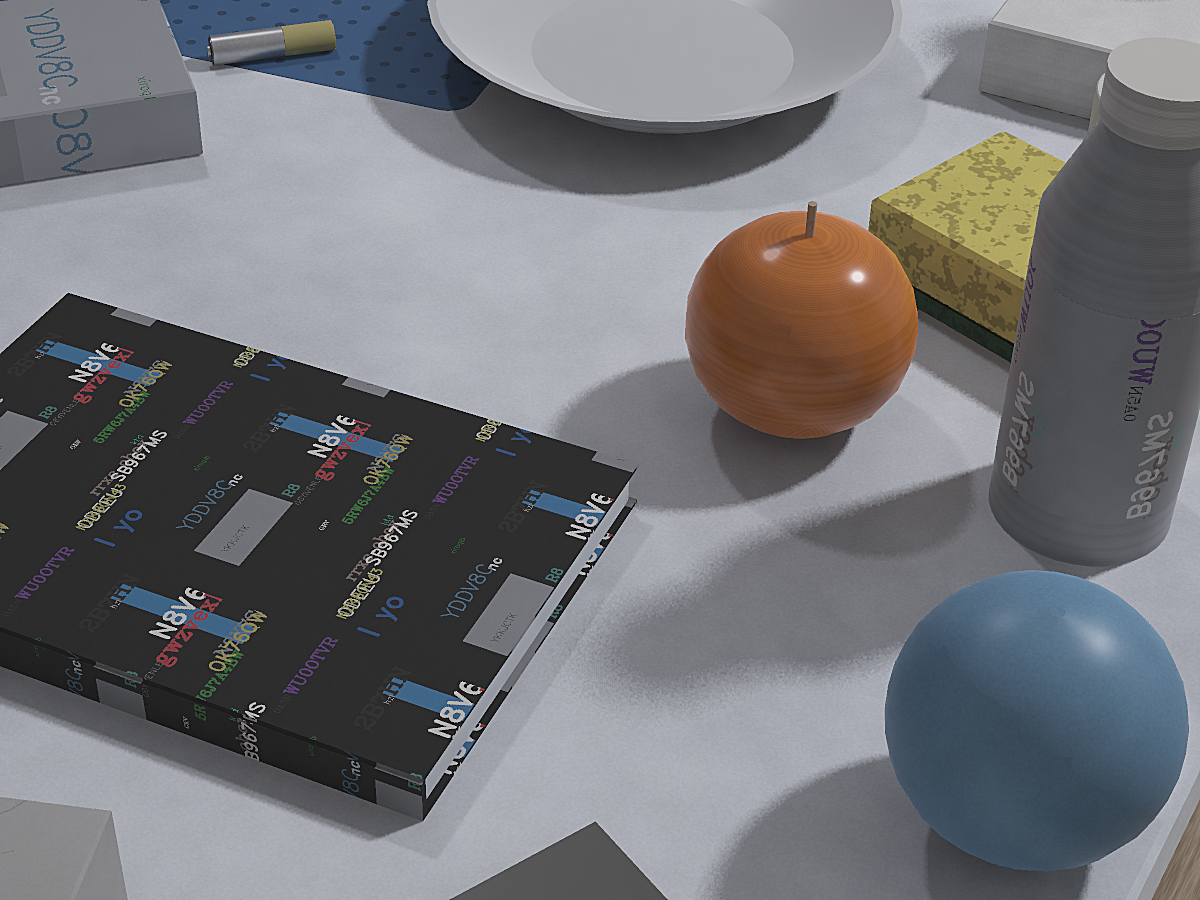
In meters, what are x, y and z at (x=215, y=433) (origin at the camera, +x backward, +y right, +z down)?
(-0.591, -0.104, -0.004)

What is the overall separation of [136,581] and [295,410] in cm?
7.7

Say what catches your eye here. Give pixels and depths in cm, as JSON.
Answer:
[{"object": "bottle", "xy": [1110, 325], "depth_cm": 52.8}]

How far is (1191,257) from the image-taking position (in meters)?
0.517

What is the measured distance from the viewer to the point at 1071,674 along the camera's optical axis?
17.97 inches

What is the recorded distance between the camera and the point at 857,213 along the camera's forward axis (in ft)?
2.316

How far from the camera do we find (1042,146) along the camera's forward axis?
2.429ft

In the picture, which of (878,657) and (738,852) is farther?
(878,657)

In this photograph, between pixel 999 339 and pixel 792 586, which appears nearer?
pixel 792 586

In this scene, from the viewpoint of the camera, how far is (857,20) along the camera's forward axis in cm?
77.1

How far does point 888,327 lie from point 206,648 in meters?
0.199

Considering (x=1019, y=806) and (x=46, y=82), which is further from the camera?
(x=46, y=82)

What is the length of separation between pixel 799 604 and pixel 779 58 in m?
0.278

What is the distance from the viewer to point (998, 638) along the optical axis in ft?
1.522

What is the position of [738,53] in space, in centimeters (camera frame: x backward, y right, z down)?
(-77.7, 4.9, -14.2)

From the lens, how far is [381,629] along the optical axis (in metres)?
0.534

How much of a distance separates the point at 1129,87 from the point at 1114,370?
0.072m

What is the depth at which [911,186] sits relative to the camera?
0.665m
